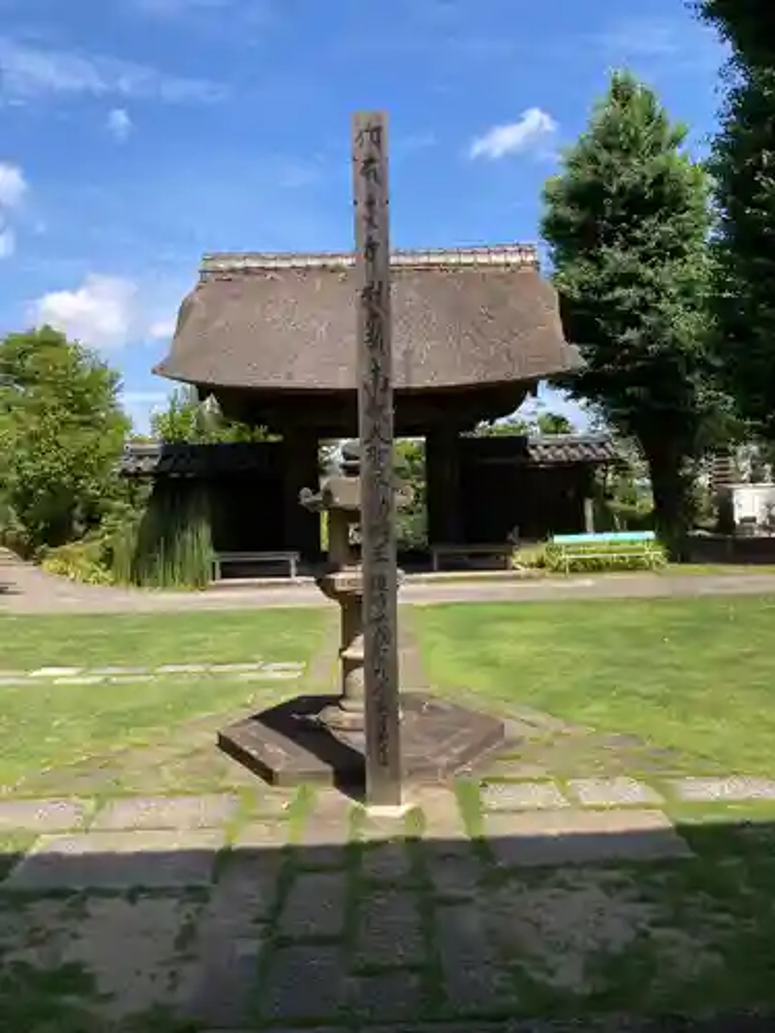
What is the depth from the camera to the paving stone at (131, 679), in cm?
760.9
